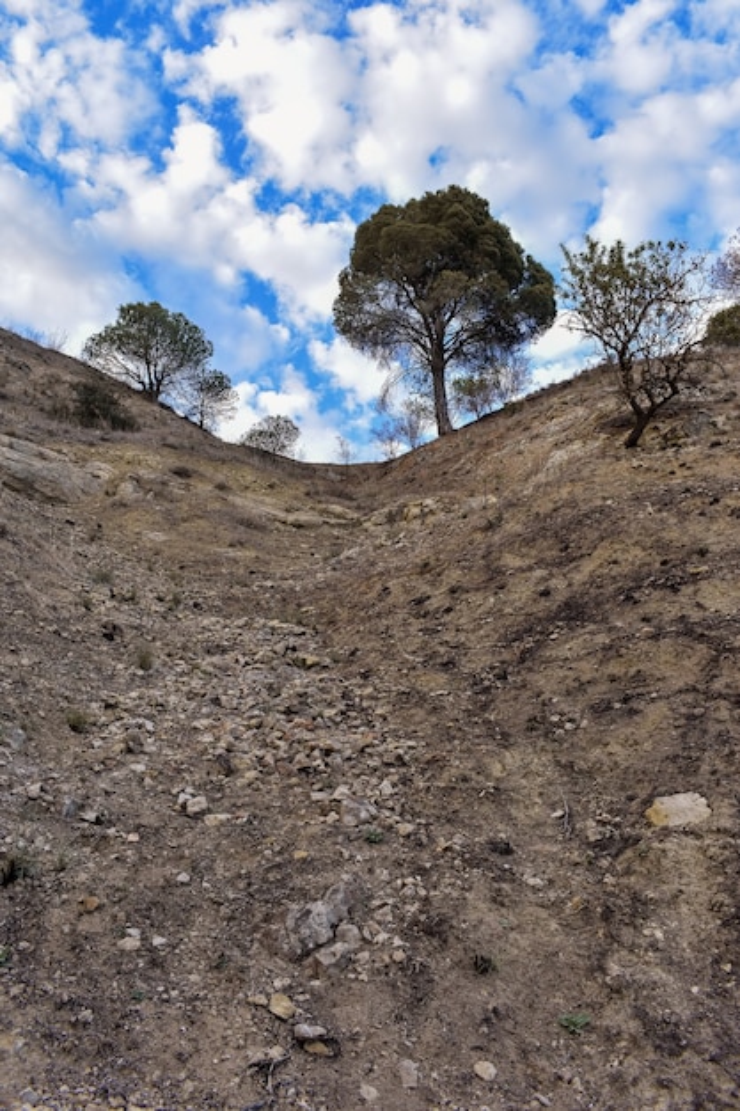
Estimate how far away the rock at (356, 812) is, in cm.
530.9
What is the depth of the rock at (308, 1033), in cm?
337.9
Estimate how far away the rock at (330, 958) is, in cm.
391.0
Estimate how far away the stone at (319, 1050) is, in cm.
330.3
